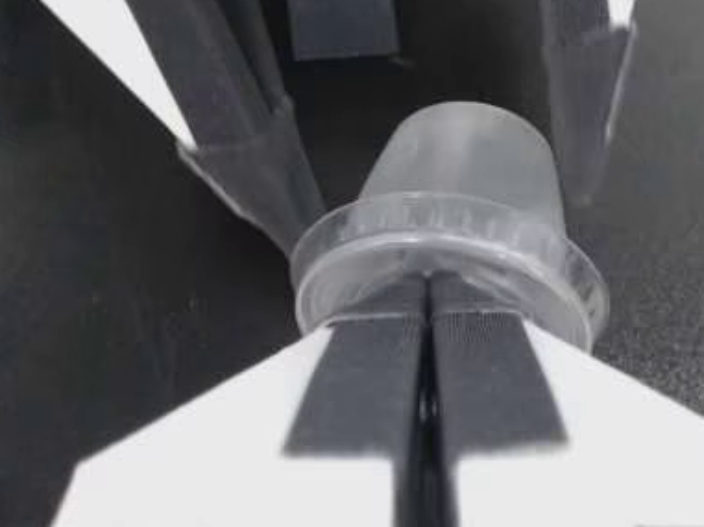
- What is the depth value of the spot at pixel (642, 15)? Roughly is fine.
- Approx. 20 centimeters
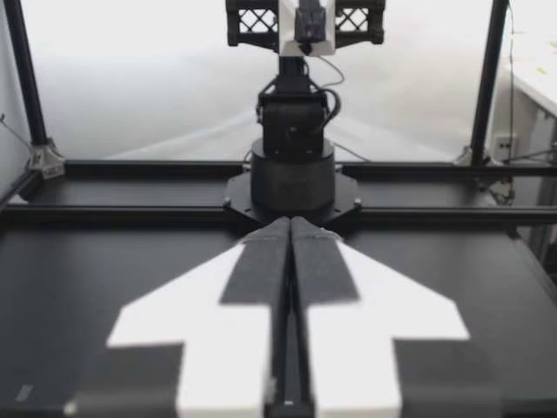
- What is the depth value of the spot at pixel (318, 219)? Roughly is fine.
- Approx. 74 centimeters
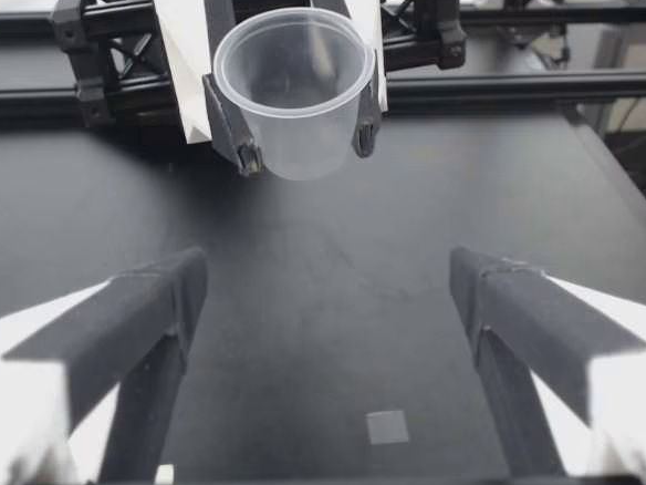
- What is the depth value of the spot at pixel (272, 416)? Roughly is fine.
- Approx. 35 centimeters
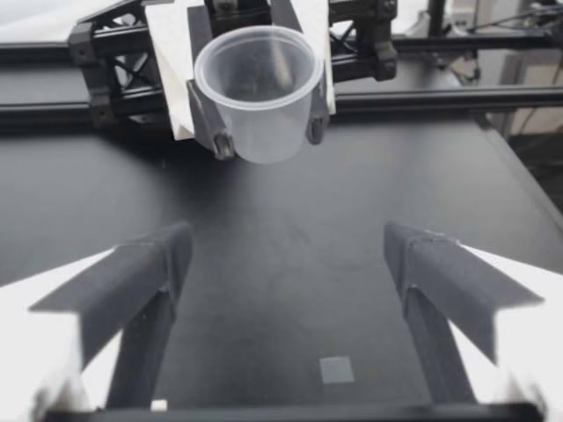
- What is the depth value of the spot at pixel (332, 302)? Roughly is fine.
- Approx. 38 centimeters
